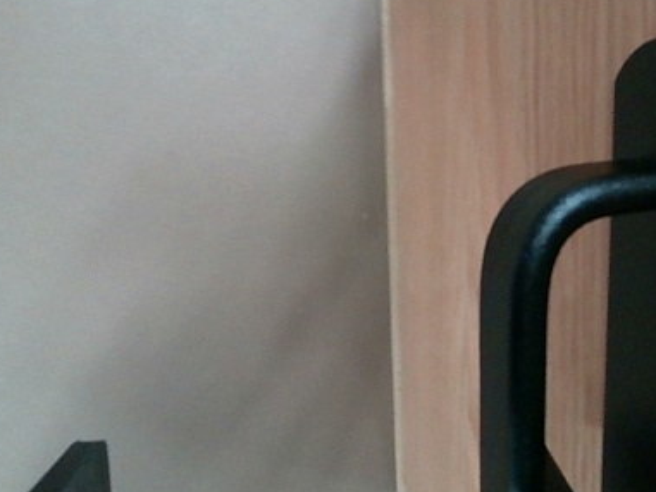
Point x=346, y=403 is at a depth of 39.5cm.
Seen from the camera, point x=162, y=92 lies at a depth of 33.2cm.
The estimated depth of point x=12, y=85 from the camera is 31.9cm.
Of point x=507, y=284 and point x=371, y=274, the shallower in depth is point x=507, y=284.
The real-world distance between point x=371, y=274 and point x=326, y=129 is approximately 8.5cm.
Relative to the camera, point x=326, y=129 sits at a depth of 35.1cm.
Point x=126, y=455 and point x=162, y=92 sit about 19.9cm from each other.
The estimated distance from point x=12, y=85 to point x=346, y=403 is 24.5cm.
